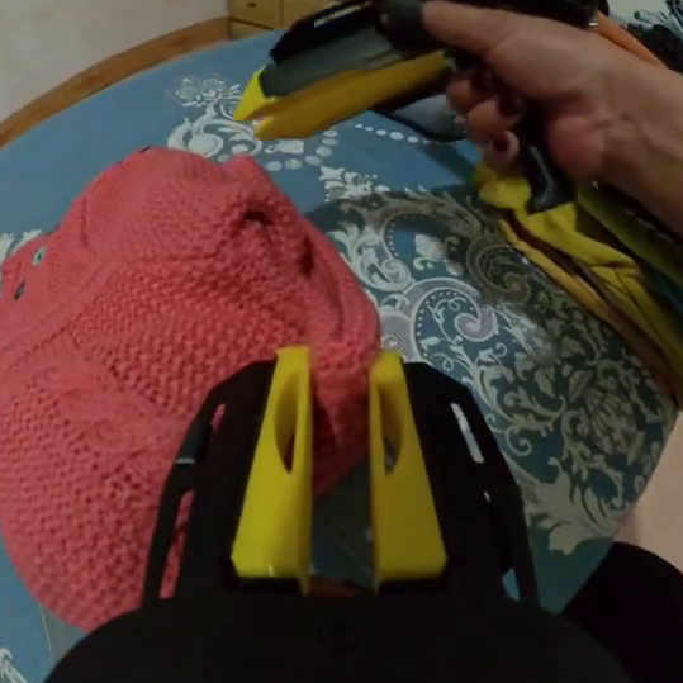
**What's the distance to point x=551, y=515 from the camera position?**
around 324 mm

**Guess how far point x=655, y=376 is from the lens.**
around 409 mm

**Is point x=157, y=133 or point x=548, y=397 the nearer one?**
point x=548, y=397

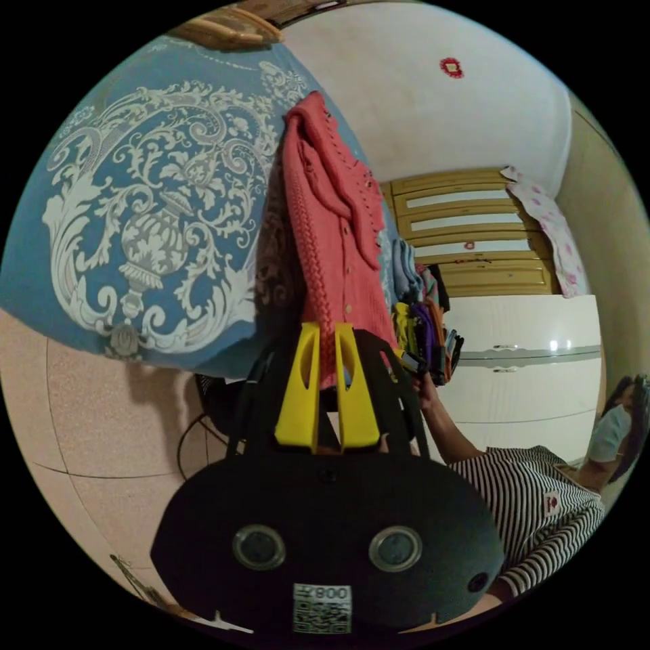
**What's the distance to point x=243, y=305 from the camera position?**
around 295 mm

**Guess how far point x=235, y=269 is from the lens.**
around 284 mm

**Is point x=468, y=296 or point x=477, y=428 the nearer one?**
point x=477, y=428

